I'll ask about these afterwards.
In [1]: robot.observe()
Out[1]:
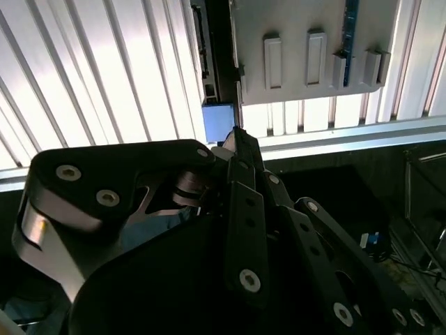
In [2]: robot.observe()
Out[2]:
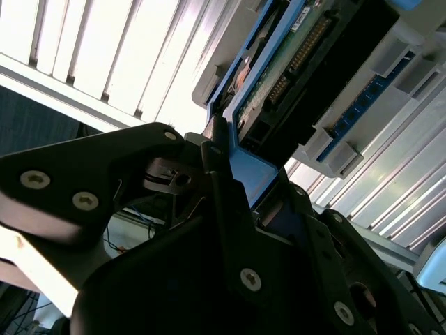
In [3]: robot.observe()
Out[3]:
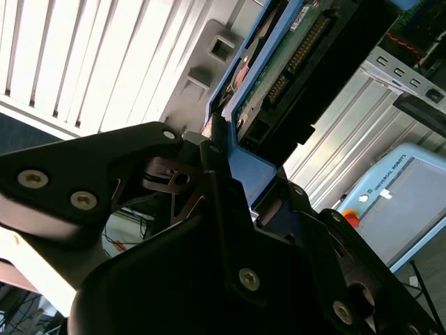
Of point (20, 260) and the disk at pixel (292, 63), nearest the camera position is point (20, 260).
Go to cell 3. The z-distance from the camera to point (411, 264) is 1818 mm.
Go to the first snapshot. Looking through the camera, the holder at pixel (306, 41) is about 294 mm away.
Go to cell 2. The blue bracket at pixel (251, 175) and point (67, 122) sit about 1305 mm from each other.
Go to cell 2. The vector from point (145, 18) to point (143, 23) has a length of 6 mm.
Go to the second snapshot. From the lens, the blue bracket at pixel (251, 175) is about 131 mm away.
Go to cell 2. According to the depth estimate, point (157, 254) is 67 mm from the camera.
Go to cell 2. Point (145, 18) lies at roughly 267 mm from the camera.
